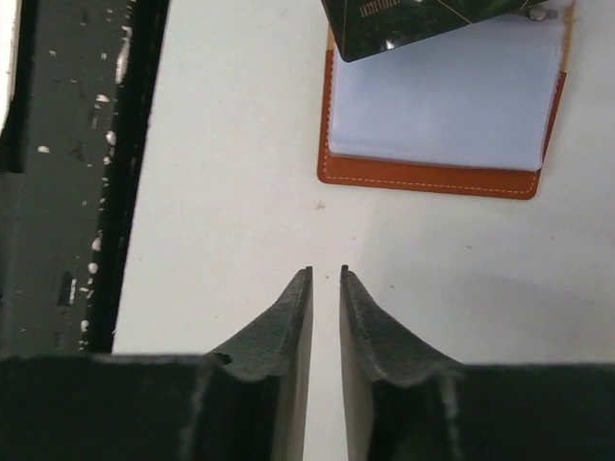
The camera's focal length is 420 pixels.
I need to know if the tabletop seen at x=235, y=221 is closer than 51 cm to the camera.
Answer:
yes
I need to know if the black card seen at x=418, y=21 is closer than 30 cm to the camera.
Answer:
yes
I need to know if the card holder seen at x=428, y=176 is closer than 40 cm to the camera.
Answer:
yes
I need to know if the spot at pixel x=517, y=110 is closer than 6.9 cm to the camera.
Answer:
no
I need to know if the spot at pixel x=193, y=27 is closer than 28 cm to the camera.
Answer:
yes
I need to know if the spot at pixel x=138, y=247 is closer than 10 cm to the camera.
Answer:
no
